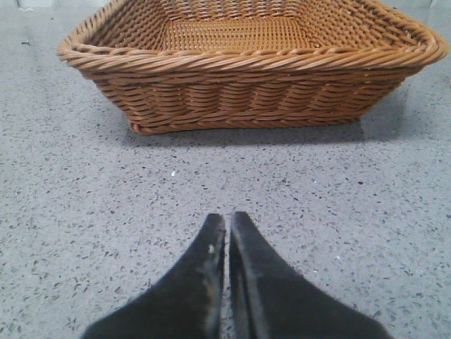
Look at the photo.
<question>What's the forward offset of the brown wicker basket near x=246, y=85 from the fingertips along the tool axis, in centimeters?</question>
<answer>11.9 centimeters</answer>
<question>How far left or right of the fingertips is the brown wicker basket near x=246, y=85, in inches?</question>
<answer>0.6 inches to the right</answer>
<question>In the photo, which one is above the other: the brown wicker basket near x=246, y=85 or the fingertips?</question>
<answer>the brown wicker basket near x=246, y=85</answer>
